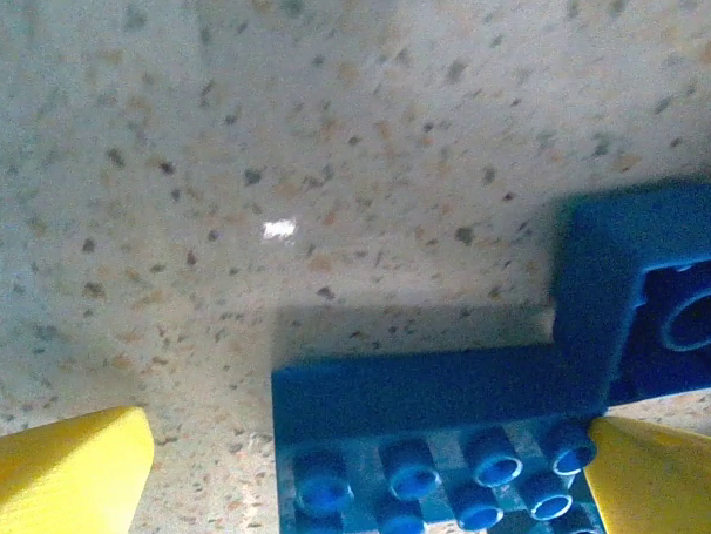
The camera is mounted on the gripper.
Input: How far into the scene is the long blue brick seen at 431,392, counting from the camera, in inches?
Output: ~3.5 in
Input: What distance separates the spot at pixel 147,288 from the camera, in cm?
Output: ~8.2 cm
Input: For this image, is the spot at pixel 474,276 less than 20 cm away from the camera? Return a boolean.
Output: true
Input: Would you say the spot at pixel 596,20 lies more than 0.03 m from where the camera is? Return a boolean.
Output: true
